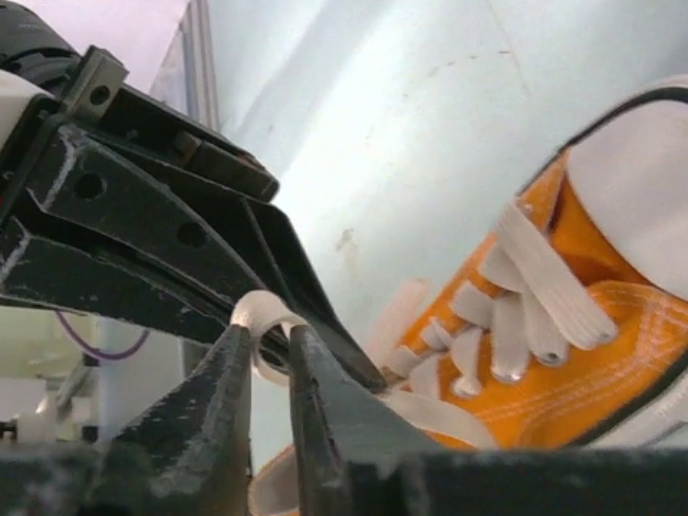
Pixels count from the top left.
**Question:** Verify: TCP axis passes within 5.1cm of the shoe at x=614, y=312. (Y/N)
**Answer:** N.

